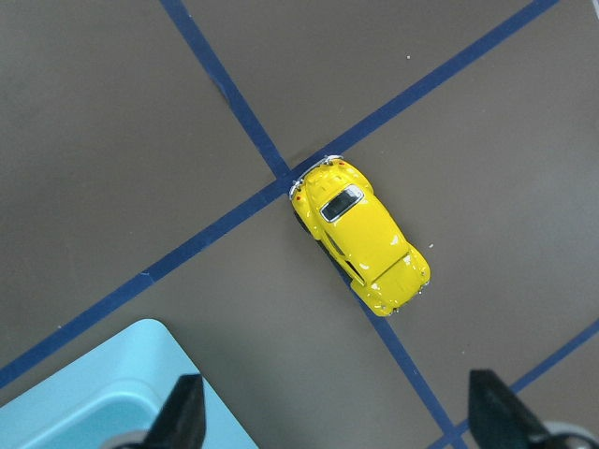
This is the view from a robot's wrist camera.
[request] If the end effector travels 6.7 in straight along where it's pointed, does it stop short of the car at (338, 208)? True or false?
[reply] False
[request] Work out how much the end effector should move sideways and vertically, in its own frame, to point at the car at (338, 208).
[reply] Right 0.3 in; up 2.3 in
